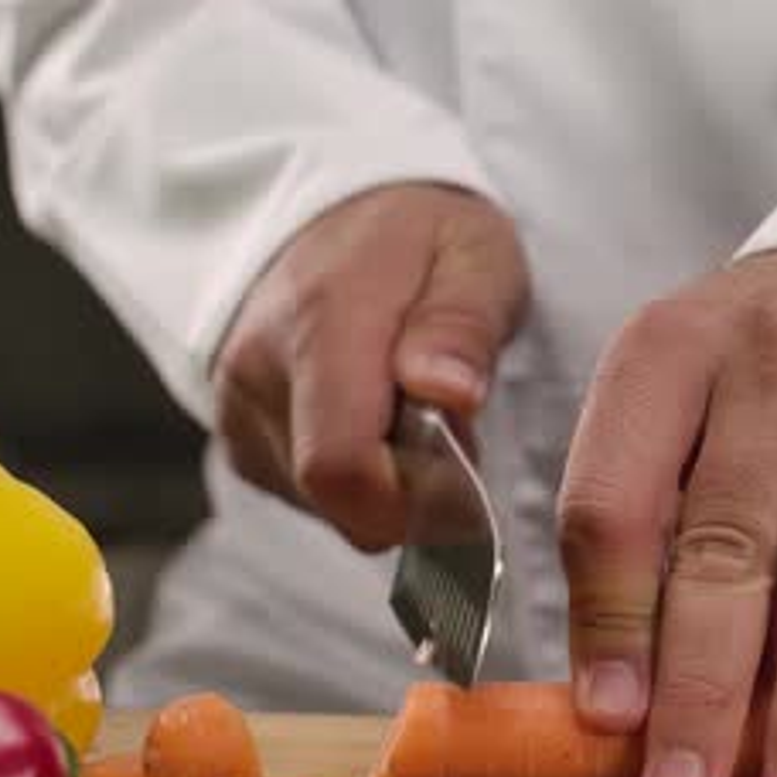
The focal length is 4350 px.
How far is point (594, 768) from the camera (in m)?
1.057
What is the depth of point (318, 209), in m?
1.261
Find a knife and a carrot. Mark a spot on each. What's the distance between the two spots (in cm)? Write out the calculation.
Knife: pixel (444, 546), depth ≈ 110.4 cm
Carrot: pixel (608, 768), depth ≈ 105.8 cm
Gap across the image ≈ 6.8 cm
Depth gap = 110.4 - 105.8 = 4.6 cm
Straight-line distance = √(gap across the image² + depth gap²) = √(6.8² + 4.6²) = 8.2 cm
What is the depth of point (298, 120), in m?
1.308
